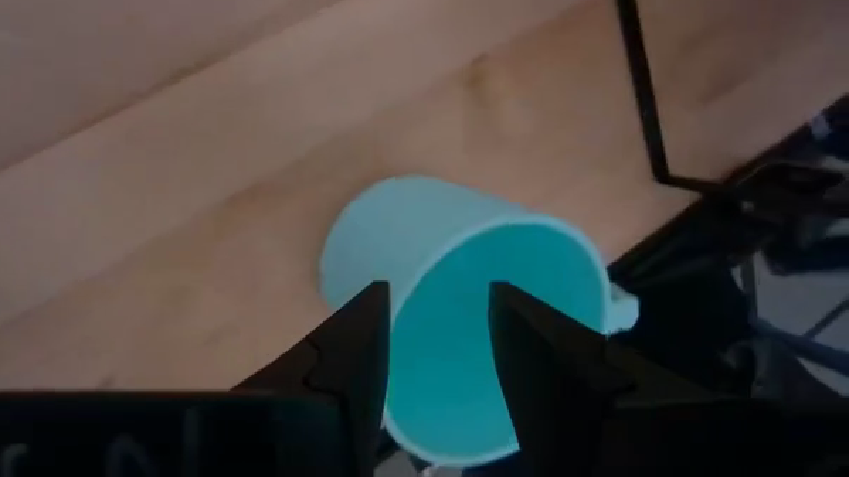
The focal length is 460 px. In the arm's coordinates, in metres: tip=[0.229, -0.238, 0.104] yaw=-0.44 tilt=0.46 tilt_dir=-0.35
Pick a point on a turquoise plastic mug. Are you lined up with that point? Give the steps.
Turquoise plastic mug: at (428, 235)
Spot straight below the gripper: (374, 253)
Gap right in the picture ~ 0.013 m
Gap up in the picture ~ 0.007 m
Picture right, in the arm's axes = (cos(yaw), sin(yaw)) = (cos(-0.44), sin(-0.44)) = (0.905, -0.426)
Picture up, in the arm's axes = (-sin(yaw), cos(yaw)) = (0.426, 0.905)
Move = gap right * picture right + gap up * picture up = 0.013 * (0.905, -0.426) + 0.007 * (0.426, 0.905) = (0.015, 0.001) m
Goal = tip + move = (0.229, -0.238) + (0.015, 0.001) = (0.244, -0.237) m
Distance to move = sqrt(0.015**2 + 0.001**2) = 0.015 m
Lined up (within 0.02 m)? 0.015 < 0.02, so yes
